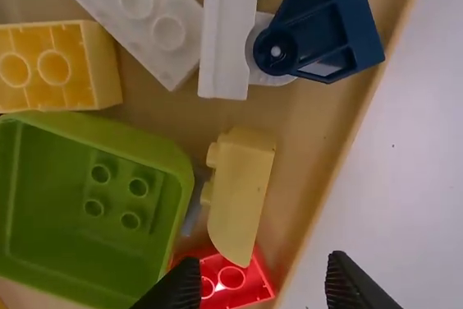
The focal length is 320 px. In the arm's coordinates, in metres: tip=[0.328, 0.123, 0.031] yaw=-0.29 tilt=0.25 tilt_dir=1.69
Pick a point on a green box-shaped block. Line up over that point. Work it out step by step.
Green box-shaped block: at (87, 202)
Going straight down, the gripper lands at: (276, 201)
Offset right in the image ~ -0.079 m
Offset up in the image ~ 0.006 m
Image right, in the arm's axes = (cos(yaw), sin(yaw)) = (cos(-0.29), sin(-0.29)) = (0.958, -0.286)
Image up, in the arm's axes = (-sin(yaw), cos(yaw)) = (0.286, 0.958)
Move = offset right * image right + offset up * image up = -0.079 * (0.958, -0.286) + 0.006 * (0.286, 0.958) = (-0.074, 0.028) m
New position = tip + move = (0.328, 0.123) + (-0.074, 0.028) = (0.254, 0.151) m
Length of the move = sqrt((-0.074)**2 + 0.028**2) = 0.079 m
Lined up before the move (within 0.02 m)? 0.079 >= 0.02, so no
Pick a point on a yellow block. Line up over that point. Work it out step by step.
Yellow block: at (55, 66)
Going straight down, the gripper lands at: (276, 201)
Offset right in the image ~ -0.082 m
Offset up in the image ~ 0.061 m
Image right, in the arm's axes = (cos(yaw), sin(yaw)) = (cos(-0.29), sin(-0.29)) = (0.958, -0.286)
Image up, in the arm's axes = (-sin(yaw), cos(yaw)) = (0.286, 0.958)
Move = offset right * image right + offset up * image up = -0.082 * (0.958, -0.286) + 0.061 * (0.286, 0.958) = (-0.061, 0.082) m
New position = tip + move = (0.328, 0.123) + (-0.061, 0.082) = (0.267, 0.205) m
Length of the move = sqrt((-0.061)**2 + 0.082**2) = 0.102 m
Lined up before the move (within 0.02 m)? 0.102 >= 0.02, so no
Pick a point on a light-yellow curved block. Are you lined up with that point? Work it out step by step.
Light-yellow curved block: at (240, 188)
Going straight down, the gripper lands at: (276, 201)
Offset right in the image ~ -0.011 m
Offset up in the image ~ 0.017 m
Image right, in the arm's axes = (cos(yaw), sin(yaw)) = (cos(-0.29), sin(-0.29)) = (0.958, -0.286)
Image up, in the arm's axes = (-sin(yaw), cos(yaw)) = (0.286, 0.958)
Move = offset right * image right + offset up * image up = -0.011 * (0.958, -0.286) + 0.017 * (0.286, 0.958) = (-0.006, 0.019) m
New position = tip + move = (0.328, 0.123) + (-0.006, 0.019) = (0.322, 0.142) m
Length of the move = sqrt((-0.006)**2 + 0.019**2) = 0.01992 m
Lined up (within 0.02 m)? 0.01992 < 0.02, so yes
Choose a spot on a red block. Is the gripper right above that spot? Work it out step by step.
Red block: at (232, 280)
Going straight down, the gripper lands at: (276, 201)
Offset right in the image ~ -0.020 m
Offset up in the image ~ -0.037 m
Image right, in the arm's axes = (cos(yaw), sin(yaw)) = (cos(-0.29), sin(-0.29)) = (0.958, -0.286)
Image up, in the arm's axes = (-sin(yaw), cos(yaw)) = (0.286, 0.958)
Move = offset right * image right + offset up * image up = -0.020 * (0.958, -0.286) + (-0.037) * (0.286, 0.958) = (-0.030, -0.030) m
New position = tip + move = (0.328, 0.123) + (-0.030, -0.030) = (0.298, 0.093) m
Length of the move = sqrt((-0.030)**2 + (-0.030)**2) = 0.042 m
Lined up (within 0.02 m)? 0.042 >= 0.02, so no
